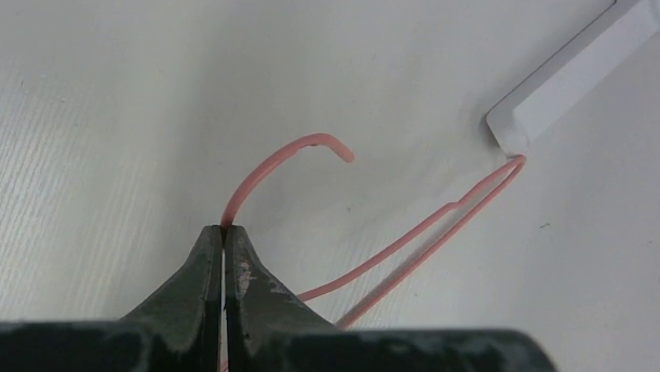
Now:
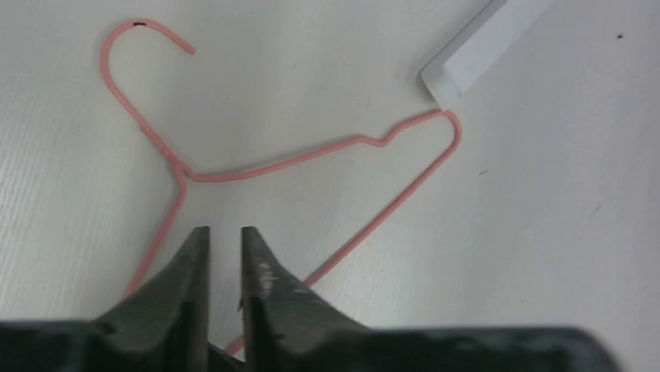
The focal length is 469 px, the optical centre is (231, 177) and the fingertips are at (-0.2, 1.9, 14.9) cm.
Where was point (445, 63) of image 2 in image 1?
[515, 108]
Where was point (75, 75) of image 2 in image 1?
[123, 102]
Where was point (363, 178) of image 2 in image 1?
[412, 222]
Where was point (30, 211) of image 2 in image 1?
[66, 241]
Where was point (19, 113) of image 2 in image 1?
[63, 139]
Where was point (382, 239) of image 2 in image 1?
[424, 281]
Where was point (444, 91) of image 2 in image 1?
[511, 138]
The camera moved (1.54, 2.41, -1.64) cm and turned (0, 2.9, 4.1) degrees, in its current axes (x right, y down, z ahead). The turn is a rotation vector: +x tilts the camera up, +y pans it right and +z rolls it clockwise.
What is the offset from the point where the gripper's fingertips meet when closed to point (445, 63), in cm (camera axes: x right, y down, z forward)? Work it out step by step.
Match in image 1: (515, 108)
Lens distortion: small
Without the rotation = (515, 108) rotated by (0, -2.9, -4.1) degrees = (478, 91)
Shift in x = 478 − 445 = 33 px
Pixels from centre = 478 − 231 = 247 px
Depth = (focal length × move right − pixels from centre × move ahead) ÷ shift = (469 × 1.54 − 247 × (-1.64)) ÷ 33 = (722.26 − (-405.08)) ÷ 33 = 1127.34 ÷ 33 = 34.2 cm
Right of the camera ≈ 15.8 cm
Down from the camera ≈ -8.4 cm
From the fingertips = (right, down, depth) − fingertips = (15.8, -8.4, 34.2) − (-0.2, 1.9, 14.9) = (16.0, -10.3, 19.3) cm
Between the fingers? no
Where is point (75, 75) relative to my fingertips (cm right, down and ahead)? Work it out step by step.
Match in image 1: (123, 102)
Lens distortion: small
Without the rotation = (123, 102) rotated by (0, -2.9, -4.1) degrees = (93, 110)
Shift in y = 110 − 75 = 35 px
Pixels from centre = 110 − 177 = -67 px
Depth = (focal length × move down − pixels from centre × move ahead) ÷ shift = (469 × 2.41 − (-67) × (-1.64)) ÷ 35 = (1130.29 − 109.88) ÷ 35 = 1020.41 ÷ 35 = 29.2 cm
Right of the camera = (x − centre x) × depth ÷ focal length = (75 − 231) × 29.2 ÷ 469 = -9.7 cm
Down from the camera = (y − centre y) × depth ÷ focal length = (75 − 177) × 29.2 ÷ 469 = -6.4 cm
From the fingertips = (right, down, depth) − fingertips = (-9.7, -6.4, 29.2) − (-0.2, 1.9, 14.9) = (-9.5, -8.3, 14.3) cm
Between the fingers? no
